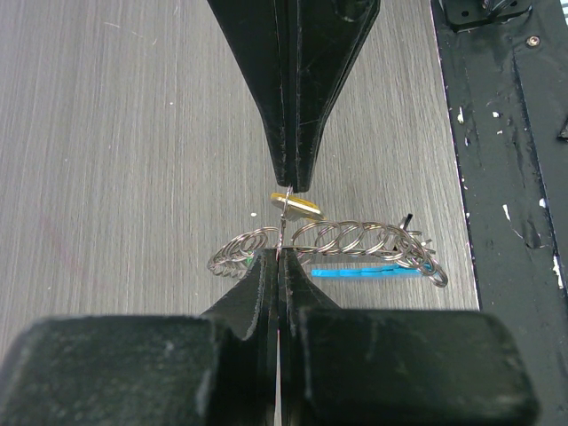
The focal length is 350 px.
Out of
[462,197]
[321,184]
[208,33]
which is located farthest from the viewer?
[208,33]

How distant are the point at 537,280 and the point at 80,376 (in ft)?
1.052

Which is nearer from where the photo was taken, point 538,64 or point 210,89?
point 538,64

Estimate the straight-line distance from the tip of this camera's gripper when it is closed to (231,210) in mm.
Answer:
207

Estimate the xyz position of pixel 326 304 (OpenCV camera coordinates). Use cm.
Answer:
(1.0, 2.3, 8.9)

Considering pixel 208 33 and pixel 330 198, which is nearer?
pixel 330 198

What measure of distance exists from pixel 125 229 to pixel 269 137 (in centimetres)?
31.0

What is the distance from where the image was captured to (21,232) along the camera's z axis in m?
0.413

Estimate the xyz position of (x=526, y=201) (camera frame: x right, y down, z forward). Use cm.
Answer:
(19.7, -1.1, 28.1)

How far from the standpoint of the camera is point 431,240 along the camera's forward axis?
0.293m

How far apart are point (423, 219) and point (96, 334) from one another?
300 mm

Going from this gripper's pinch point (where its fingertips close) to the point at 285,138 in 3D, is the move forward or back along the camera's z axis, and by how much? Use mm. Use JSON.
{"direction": "back", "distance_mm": 32}

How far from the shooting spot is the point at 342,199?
0.322 m

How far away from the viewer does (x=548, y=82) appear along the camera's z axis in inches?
11.64

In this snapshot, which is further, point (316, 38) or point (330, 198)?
point (330, 198)

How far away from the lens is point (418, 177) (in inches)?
12.15

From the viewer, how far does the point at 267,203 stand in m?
0.340

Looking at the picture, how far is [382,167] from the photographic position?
1.046ft

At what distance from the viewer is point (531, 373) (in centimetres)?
25.5

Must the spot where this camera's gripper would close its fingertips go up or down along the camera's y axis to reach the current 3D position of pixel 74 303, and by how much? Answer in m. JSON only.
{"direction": "down", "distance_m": 0.078}

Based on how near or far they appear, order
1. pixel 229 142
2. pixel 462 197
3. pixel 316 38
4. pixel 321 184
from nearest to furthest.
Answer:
1. pixel 316 38
2. pixel 462 197
3. pixel 321 184
4. pixel 229 142

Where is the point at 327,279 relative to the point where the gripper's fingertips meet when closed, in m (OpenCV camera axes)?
(0.041, 0.039, 0.161)

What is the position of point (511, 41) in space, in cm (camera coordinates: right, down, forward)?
(20.5, -15.7, 31.2)

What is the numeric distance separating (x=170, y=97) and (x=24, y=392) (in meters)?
0.415

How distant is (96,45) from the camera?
1.477 feet

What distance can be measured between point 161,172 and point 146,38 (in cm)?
18.5

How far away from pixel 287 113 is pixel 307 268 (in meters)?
0.224
